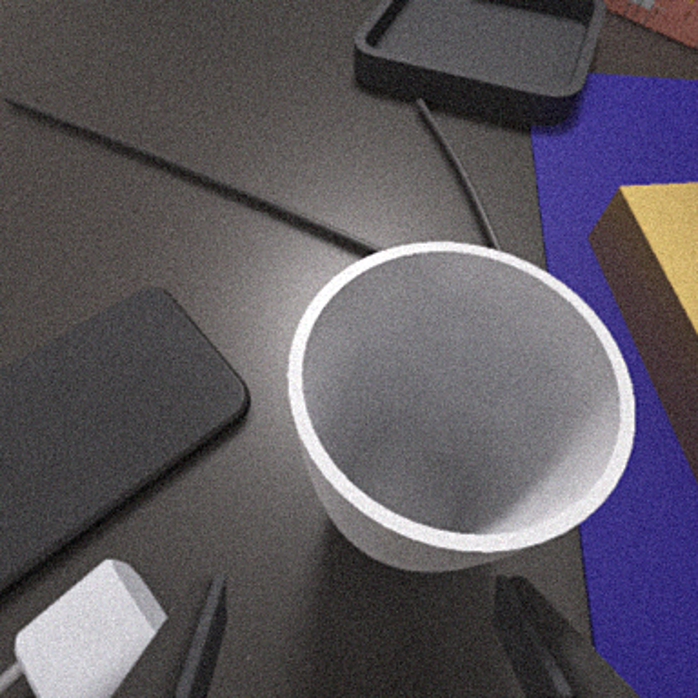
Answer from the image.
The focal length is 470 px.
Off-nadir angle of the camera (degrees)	30
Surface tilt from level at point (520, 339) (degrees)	89
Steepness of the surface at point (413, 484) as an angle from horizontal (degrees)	0
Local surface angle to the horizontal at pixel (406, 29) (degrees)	0
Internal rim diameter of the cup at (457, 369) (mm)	55
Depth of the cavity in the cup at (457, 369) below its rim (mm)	88
